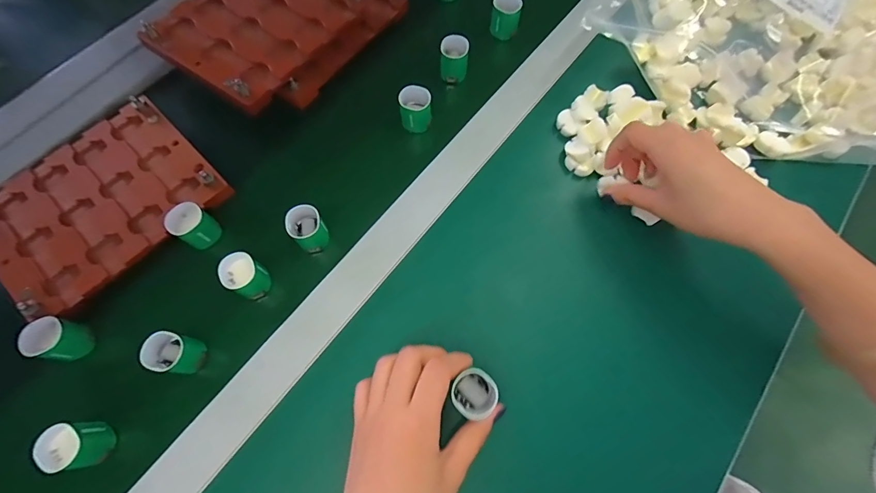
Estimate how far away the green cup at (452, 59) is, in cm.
42.4
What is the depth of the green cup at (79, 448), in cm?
29.3
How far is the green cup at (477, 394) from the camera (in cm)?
27.6
